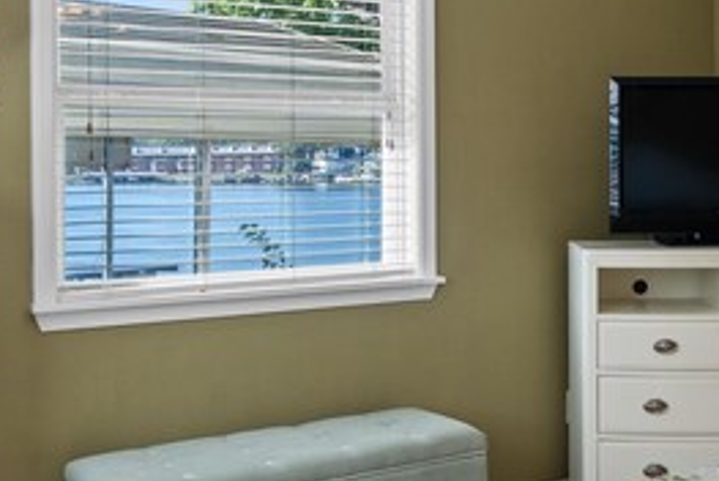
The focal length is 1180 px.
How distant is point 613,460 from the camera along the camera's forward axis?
4.10 m

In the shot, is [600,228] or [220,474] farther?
[600,228]

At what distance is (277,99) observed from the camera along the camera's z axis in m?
3.96

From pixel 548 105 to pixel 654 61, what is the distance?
58cm

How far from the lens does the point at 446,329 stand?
428 centimetres

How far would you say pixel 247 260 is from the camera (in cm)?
397

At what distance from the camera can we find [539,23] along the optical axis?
14.5ft

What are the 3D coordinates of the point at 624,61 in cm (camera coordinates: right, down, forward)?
(106, -72, 462)

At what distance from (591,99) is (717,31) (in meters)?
0.76

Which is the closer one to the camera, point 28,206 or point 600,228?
point 28,206

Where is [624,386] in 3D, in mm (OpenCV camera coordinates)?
(921, 507, 4069)

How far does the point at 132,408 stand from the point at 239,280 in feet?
1.70

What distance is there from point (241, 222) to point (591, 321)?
1252 mm

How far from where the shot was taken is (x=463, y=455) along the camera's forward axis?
12.2ft

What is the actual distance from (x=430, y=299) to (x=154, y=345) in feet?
3.29

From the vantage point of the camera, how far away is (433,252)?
13.9ft

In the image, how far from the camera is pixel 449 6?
13.8ft

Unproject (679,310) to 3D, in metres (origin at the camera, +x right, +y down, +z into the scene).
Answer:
(1.15, 0.25, 4.19)

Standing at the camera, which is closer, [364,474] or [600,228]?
[364,474]

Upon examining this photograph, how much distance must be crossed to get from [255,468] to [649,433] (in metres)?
1.43

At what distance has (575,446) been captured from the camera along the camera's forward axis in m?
4.38
